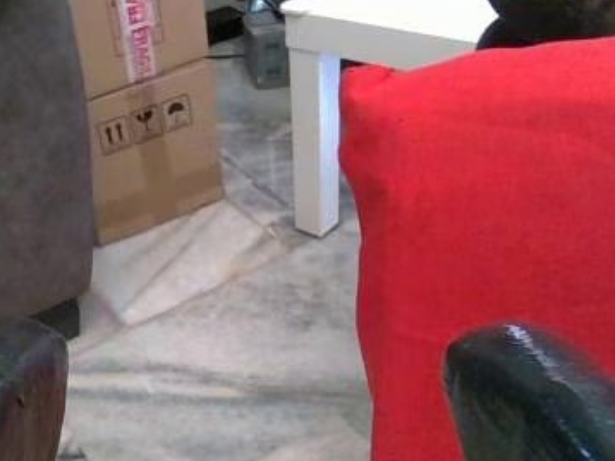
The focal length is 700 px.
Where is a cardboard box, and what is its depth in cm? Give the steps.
Location: (155, 128)
Edge pixels: (150, 82), (160, 222)
Apparent span = √((160 - 150)² + (222 - 82)²) = 140 px
Actual span ≈ 21.4 cm
Depth = focal length × actual span / apparent span = 700 × 21.4 / 140 = 107.0 cm
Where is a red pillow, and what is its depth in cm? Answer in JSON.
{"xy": [559, 188], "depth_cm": 26.4}
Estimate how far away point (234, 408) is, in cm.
81.9
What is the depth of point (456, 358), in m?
0.098
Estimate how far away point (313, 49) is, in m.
0.852
